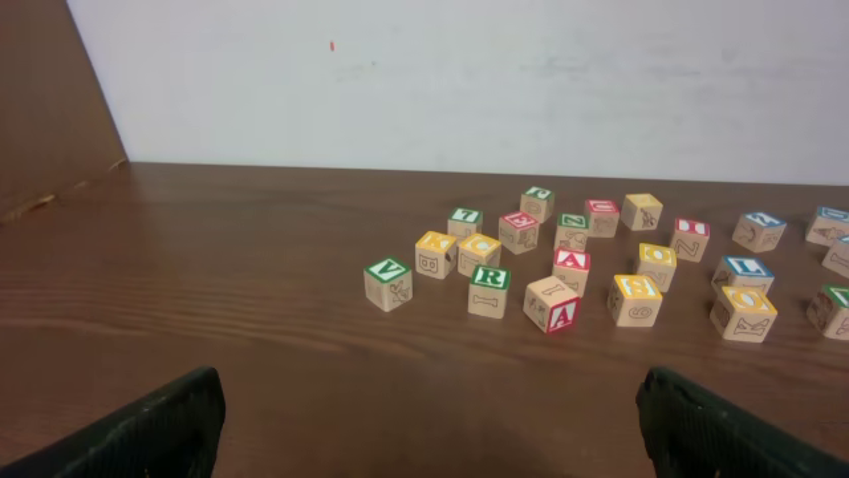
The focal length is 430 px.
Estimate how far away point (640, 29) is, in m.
0.507
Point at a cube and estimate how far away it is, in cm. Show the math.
Position in the image: (744, 314)
Opposite edges: (731, 339), (756, 289)
Apparent span = sqrt((756 - 731)^2 + (339 - 289)^2) = 56 px
Real span: about 4.3 cm
Depth = focal length * real span / apparent span = 430 * 4.3 / 56 = 33.0 cm
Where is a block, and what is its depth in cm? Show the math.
Position in the image: (388, 274)
Opposite edges: (367, 294), (411, 272)
Apparent span = sqrt((411 - 367)^2 + (294 - 272)^2) = 49 px
Real span: about 4.3 cm
Depth = focal length * real span / apparent span = 430 * 4.3 / 49 = 37.7 cm
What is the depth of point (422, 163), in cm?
63.0
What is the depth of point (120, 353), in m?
0.327
